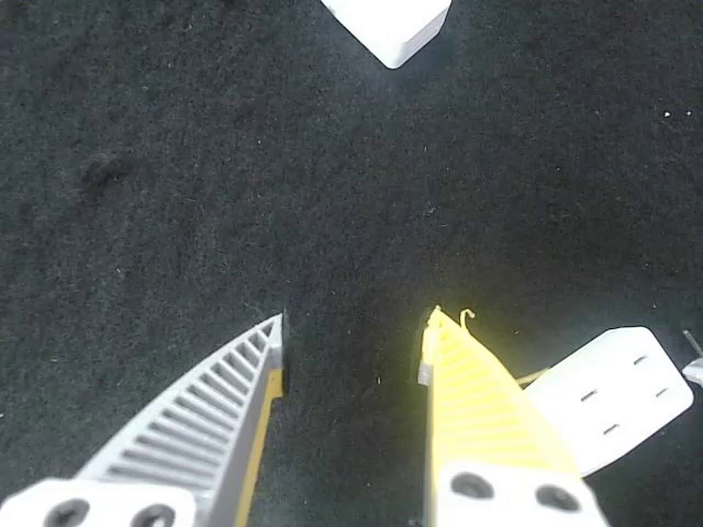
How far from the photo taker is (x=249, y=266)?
0.553 feet

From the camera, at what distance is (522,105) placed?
0.630ft

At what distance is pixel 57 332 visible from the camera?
159mm

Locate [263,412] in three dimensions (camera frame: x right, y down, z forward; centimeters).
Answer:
(-1.5, 3.2, 10.2)

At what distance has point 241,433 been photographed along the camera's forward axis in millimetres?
86

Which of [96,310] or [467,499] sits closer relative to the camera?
[467,499]

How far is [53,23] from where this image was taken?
0.590ft

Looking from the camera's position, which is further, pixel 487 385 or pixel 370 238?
pixel 370 238

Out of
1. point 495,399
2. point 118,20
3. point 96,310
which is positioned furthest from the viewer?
point 118,20

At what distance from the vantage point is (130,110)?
0.176m

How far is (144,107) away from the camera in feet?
0.579

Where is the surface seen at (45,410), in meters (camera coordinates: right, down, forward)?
(-0.090, 0.047, 0.154)

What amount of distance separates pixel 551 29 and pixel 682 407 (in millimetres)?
147

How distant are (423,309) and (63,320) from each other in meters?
0.117

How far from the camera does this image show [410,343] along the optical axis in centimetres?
16.9

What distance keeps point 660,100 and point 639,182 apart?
38 mm

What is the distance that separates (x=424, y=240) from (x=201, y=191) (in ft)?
0.261

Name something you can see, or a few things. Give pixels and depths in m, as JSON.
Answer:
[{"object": "slotted white socket", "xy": [610, 396], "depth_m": 0.153}]
